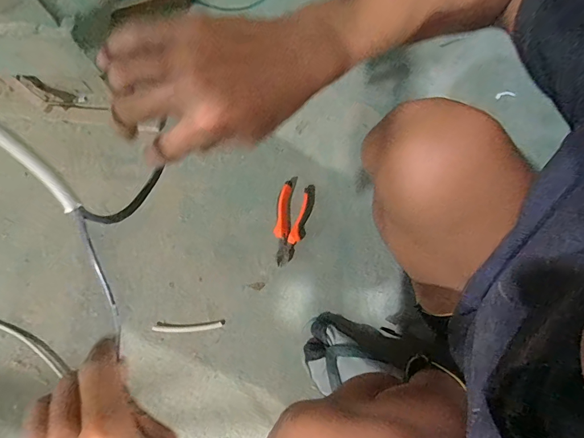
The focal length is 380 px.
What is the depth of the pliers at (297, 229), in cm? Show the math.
Opposite edges: (305, 187), (281, 266)
Actual span across the view ≈ 15.1 cm
Span in pixels = √((305 − 281)² + (266 − 187)²) = 83 px
Depth = focal length × actual span / span in pixels = 380 × 15.1 / 83 = 69.1 cm
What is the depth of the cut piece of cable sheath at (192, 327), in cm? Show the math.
Opposite edges: (151, 328), (223, 325)
Actual span across the view ≈ 12.7 cm
Span in pixels = √((223 − 151)² + (328 − 325)²) = 72 px
Depth = focal length × actual span / span in pixels = 380 × 12.7 / 72 = 67.0 cm
